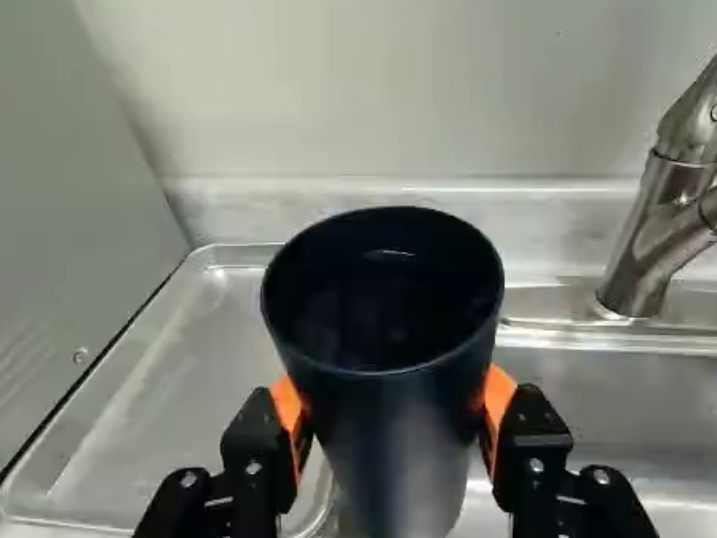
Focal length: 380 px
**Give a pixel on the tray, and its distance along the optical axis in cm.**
(139,438), 31.7 centimetres

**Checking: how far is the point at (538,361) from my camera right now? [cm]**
35.3 centimetres.

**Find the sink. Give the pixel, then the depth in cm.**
(634,404), 35.3 centimetres

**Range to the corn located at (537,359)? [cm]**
I can't tell, because I don't see any corn.

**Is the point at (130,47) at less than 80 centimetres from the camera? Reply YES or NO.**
YES.

